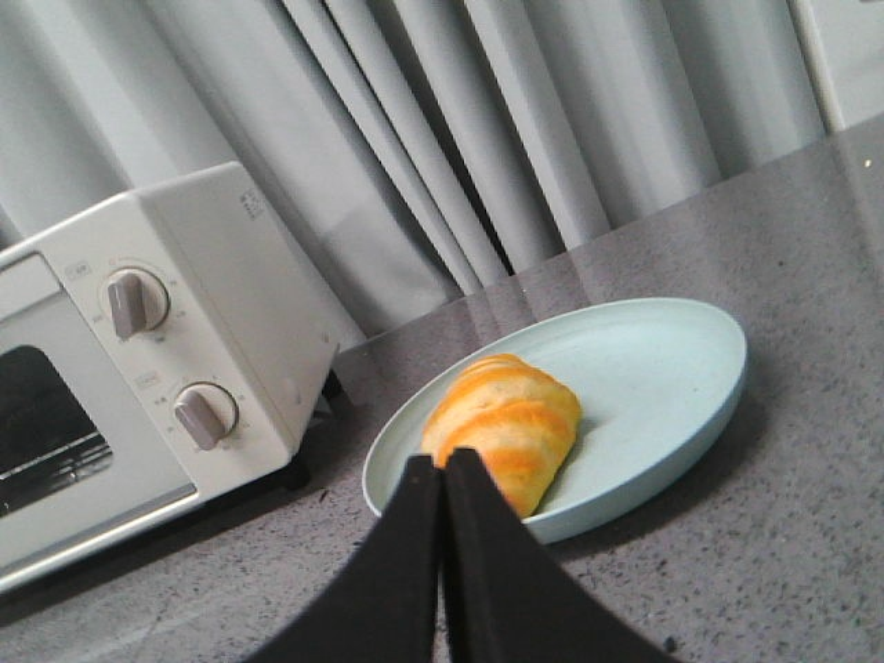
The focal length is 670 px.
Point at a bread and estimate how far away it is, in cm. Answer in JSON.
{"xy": [504, 433], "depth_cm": 30.0}
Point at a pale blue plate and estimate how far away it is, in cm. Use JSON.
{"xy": [663, 375], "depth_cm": 35.0}
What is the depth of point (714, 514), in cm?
24.8
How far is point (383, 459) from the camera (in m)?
0.371
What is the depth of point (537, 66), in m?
0.620
